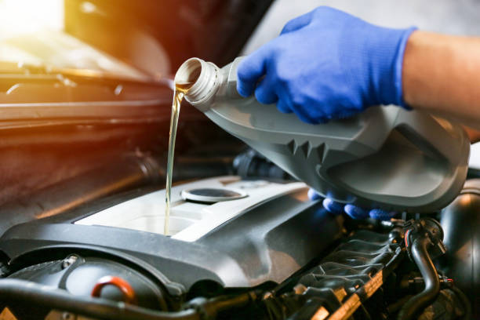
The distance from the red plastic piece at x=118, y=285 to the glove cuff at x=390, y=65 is 315 millimetres.
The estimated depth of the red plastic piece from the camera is 579 millimetres.
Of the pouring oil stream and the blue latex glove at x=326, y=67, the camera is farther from the pouring oil stream.
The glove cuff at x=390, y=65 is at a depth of 610 millimetres.
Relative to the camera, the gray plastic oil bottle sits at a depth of 657 millimetres.
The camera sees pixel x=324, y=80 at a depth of 629 millimetres.
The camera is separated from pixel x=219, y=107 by 728 millimetres.
